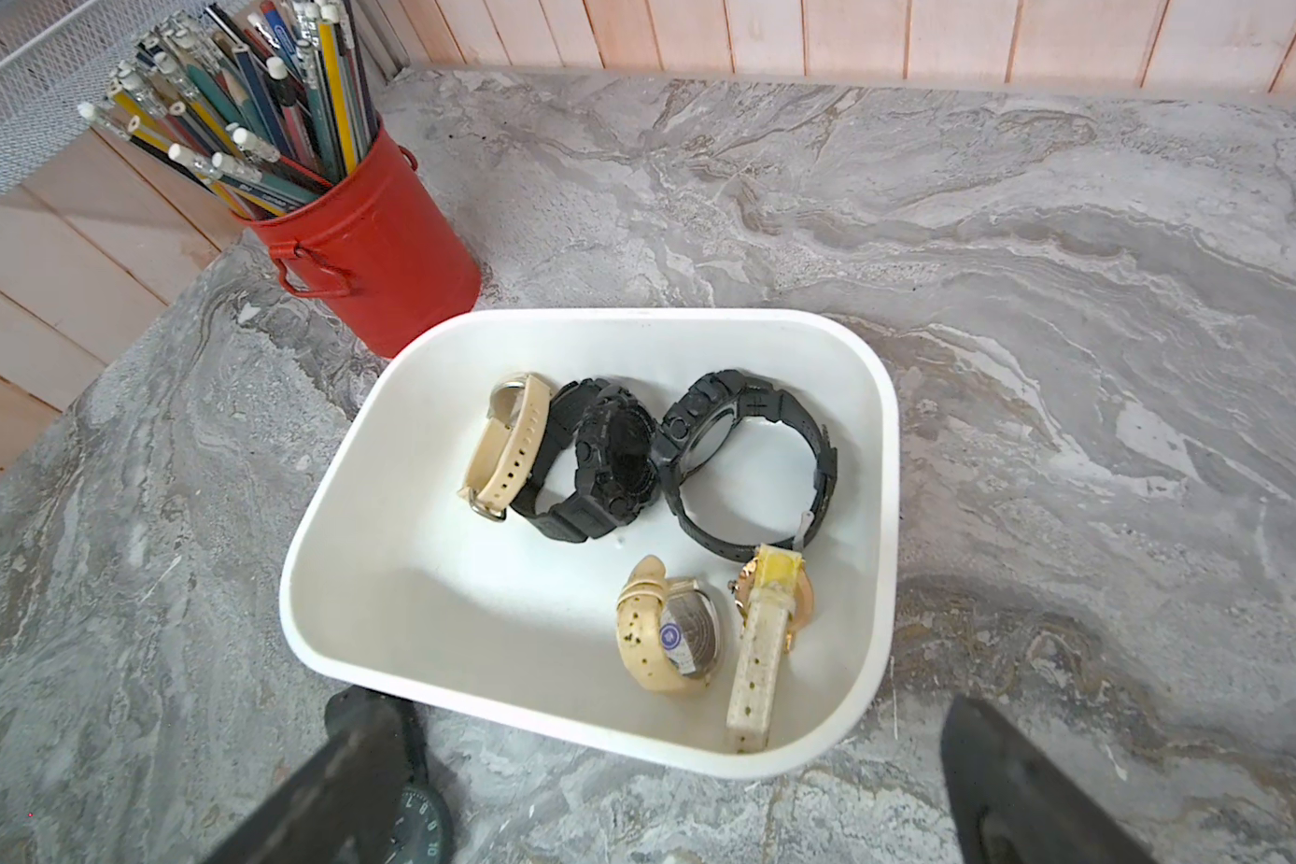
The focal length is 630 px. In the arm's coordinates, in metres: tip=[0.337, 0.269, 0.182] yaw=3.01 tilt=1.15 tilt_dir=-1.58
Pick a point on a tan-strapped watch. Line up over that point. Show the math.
Tan-strapped watch: pixel (501, 464)
Going straight down, the gripper lands at: (811, 840)
Offset right in the picture ≈ -0.122 m
Offset up in the picture ≈ 0.133 m
Picture right, in the arm's axes = (cos(yaw), sin(yaw)) = (cos(3.01), sin(3.01)) = (-0.991, 0.131)
Picture up, in the arm's axes = (-sin(yaw), cos(yaw)) = (-0.131, -0.991)
Move = offset right × picture right + offset up × picture up = -0.122 × (-0.991, 0.131) + 0.133 × (-0.131, -0.991) = (0.103, -0.148) m
New position = tip + move = (0.337, 0.269) + (0.103, -0.148) = (0.440, 0.121) m
Length of the move = √(0.103² + (-0.148)²) = 0.180 m
Lined up already (within 0.02 m)? 0.180 ≥ 0.02, so no
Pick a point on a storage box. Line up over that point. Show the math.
Storage box: pixel (445, 608)
Going straight down, the gripper lands at: (811, 840)
Offset right in the picture ≈ -0.163 m
Offset up in the picture ≈ 0.086 m
Picture right, in the arm's axes = (cos(yaw), sin(yaw)) = (cos(3.01), sin(3.01)) = (-0.991, 0.131)
Picture up, in the arm's axes = (-sin(yaw), cos(yaw)) = (-0.131, -0.991)
Move = offset right × picture right + offset up × picture up = -0.163 × (-0.991, 0.131) + 0.086 × (-0.131, -0.991) = (0.150, -0.107) m
New position = tip + move = (0.337, 0.269) + (0.150, -0.107) = (0.487, 0.162) m
Length of the move = √(0.150² + (-0.107)²) = 0.184 m
Lined up already (within 0.02 m)? 0.184 ≥ 0.02, so no
